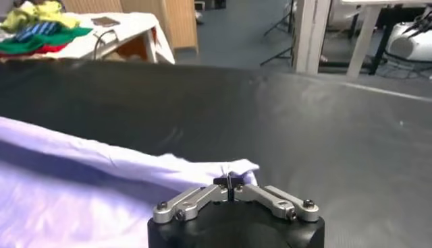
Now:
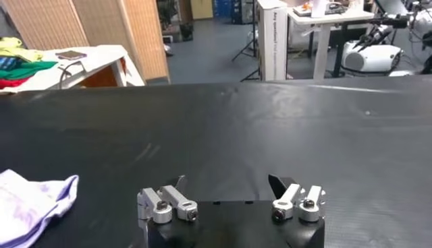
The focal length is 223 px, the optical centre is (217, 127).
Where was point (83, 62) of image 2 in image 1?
[116, 30]
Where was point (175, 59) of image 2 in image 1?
[205, 29]
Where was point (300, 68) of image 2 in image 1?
[337, 50]
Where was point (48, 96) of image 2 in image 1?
[84, 66]
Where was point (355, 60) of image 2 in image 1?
[402, 47]
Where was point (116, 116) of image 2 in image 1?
[145, 94]
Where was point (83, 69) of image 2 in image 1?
[116, 37]
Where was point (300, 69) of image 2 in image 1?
[337, 51]
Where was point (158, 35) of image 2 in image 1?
[190, 1]
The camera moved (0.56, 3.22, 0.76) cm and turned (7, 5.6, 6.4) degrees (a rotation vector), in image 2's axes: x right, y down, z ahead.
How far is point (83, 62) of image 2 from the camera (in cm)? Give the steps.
Same point in image 1: (116, 30)
Lens distortion: small
With the camera's turn undone = (116, 30) rotated by (-7, -5.6, -6.4) degrees = (84, 70)
Parallax in y = 70 - 62 = 8 px, too small to triangulate
Estimated depth ≈ 93.9 cm
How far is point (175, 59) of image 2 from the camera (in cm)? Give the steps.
Same point in image 1: (205, 29)
Lens distortion: small
With the camera's turn undone = (205, 29) rotated by (-7, -5.6, -6.4) degrees = (175, 62)
Parallax in y = 62 - 59 = 3 px, too small to triangulate
Estimated depth ≈ 362.9 cm
